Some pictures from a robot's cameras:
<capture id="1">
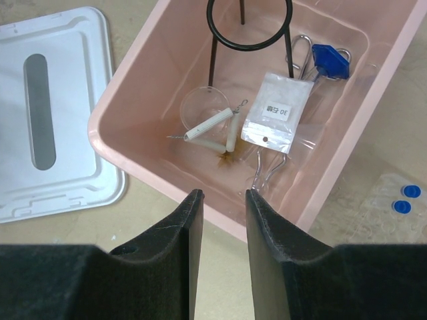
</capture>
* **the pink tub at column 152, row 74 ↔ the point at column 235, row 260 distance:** 9.7 inches.
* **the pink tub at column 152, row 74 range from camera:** 11.8 inches.
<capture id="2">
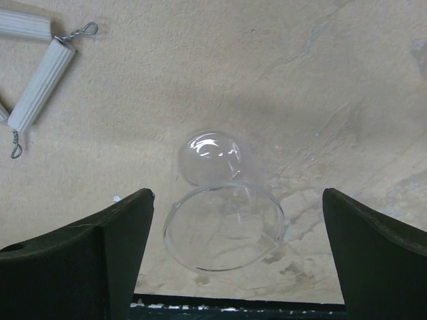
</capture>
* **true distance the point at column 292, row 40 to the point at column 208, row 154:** 3.4 inches.
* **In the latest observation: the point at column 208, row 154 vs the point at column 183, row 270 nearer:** The point at column 208, row 154.
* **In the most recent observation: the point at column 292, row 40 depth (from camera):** 6.5 inches.
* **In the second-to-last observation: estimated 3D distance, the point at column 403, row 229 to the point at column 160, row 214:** 12.3 inches.
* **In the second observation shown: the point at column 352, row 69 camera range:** 6.9 inches.
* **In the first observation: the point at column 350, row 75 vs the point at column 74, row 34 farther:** The point at column 74, row 34.
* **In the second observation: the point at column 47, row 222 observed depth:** 8.2 inches.
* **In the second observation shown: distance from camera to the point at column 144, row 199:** 5.4 inches.
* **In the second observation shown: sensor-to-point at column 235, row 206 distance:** 8.6 inches.
